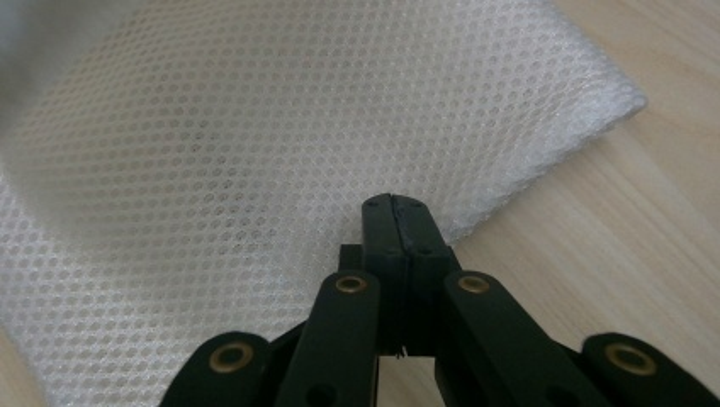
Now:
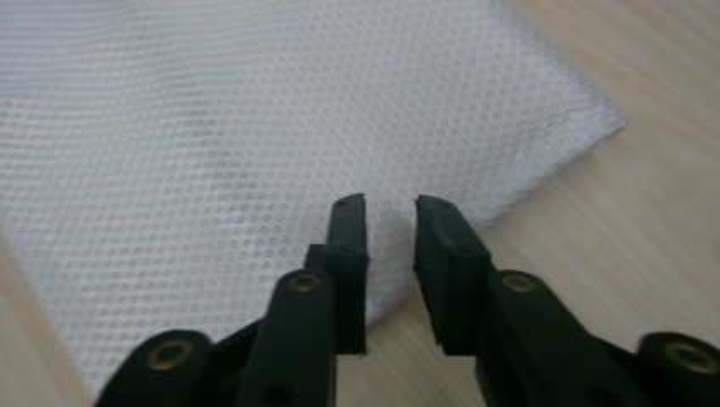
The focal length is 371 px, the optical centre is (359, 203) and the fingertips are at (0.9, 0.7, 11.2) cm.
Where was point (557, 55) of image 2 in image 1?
[670, 67]
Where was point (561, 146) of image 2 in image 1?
[698, 188]
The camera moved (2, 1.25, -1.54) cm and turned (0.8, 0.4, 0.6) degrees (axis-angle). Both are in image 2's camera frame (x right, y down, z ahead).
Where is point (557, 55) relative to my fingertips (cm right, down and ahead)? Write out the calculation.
Match in image 1: (670, 67)
Lens distortion: small
Corrected for the turn = (670, 67) rotated by (-0.8, -0.4, -0.6) degrees = (663, 70)
Shift in x = 663 - 557 = 106 px
Pixels from centre = 663 - 359 = 304 px
Depth = (focal length * move right - pixels from centre * move ahead) / shift = (371 * 2 - 304 * (-1.54)) / 106 = (742 - (-468.16)) / 106 = 1210.16 / 106 = 11.4 cm
Right of the camera = (x - centre x) * depth / focal length = (557 - 359) * 11.4 / 371 = 6.1 cm
Down from the camera = (y - centre y) * depth / focal length = (55 - 203) * 11.4 / 371 = -4.5 cm
Offset = (right, down, depth) - fingertips = (6.1, -4.5, 11.4) - (0.9, 0.7, 11.2) = (5.2, -5.2, 0.2) cm
Between the fingers? no
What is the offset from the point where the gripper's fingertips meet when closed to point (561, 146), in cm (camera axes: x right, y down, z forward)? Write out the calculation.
Match in image 1: (698, 188)
Lens distortion: small
Corrected for the turn = (698, 188) rotated by (-0.8, -0.4, -0.6) degrees = (693, 190)
Shift in x = 693 - 561 = 132 px
Pixels from centre = 693 - 359 = 334 px
Depth = (focal length * move right - pixels from centre * move ahead) / shift = (371 * 2 - 334 * (-1.54)) / 132 = (742 - (-514.36)) / 132 = 1256.36 / 132 = 9.5 cm
Right of the camera = (x - centre x) * depth / focal length = (561 - 359) * 9.5 / 371 = 5.2 cm
Down from the camera = (y - centre y) * depth / focal length = (146 - 203) * 9.5 / 371 = -1.5 cm
Offset = (right, down, depth) - fingertips = (5.2, -1.5, 9.5) - (0.9, 0.7, 11.2) = (4.3, -2.2, -1.7) cm
Between the fingers? no
